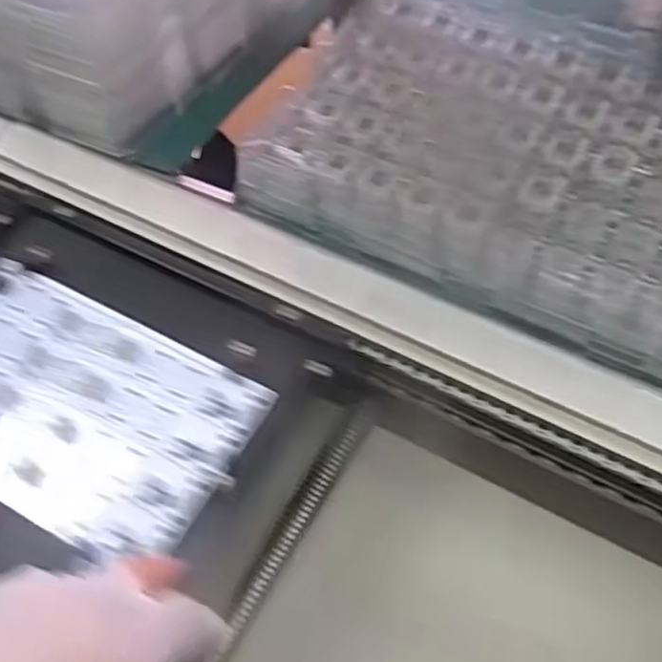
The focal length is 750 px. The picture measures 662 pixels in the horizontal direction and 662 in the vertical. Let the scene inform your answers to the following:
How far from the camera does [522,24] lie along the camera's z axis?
1.723ft

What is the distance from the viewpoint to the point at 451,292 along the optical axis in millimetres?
469

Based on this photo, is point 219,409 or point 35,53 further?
point 35,53

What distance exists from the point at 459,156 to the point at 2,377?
0.315 metres

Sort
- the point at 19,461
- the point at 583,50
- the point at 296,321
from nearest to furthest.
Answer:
the point at 19,461 < the point at 296,321 < the point at 583,50

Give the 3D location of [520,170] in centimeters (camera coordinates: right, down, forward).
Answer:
(11.3, -9.7, 45.8)

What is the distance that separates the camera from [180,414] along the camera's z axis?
43.4 cm

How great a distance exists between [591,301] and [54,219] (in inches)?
13.77

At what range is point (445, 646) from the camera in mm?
451

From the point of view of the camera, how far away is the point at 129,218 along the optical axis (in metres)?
0.507

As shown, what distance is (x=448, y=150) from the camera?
48.0 centimetres

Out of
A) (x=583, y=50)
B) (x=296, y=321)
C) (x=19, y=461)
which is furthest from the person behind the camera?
(x=583, y=50)

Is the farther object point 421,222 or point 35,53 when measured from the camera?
point 35,53

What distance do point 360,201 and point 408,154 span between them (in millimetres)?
46

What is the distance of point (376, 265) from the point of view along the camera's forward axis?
0.489 metres

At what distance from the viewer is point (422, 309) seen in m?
0.469

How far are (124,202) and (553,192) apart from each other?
0.930 feet

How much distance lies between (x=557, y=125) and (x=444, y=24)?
12.0 cm

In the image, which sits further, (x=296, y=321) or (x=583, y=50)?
(x=583, y=50)

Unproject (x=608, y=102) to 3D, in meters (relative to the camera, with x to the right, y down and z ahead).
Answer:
(0.174, -0.144, 0.481)

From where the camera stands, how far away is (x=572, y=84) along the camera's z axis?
490 millimetres

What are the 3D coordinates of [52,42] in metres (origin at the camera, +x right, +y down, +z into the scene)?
(-0.190, -0.197, 0.499)

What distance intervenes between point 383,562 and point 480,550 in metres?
0.061
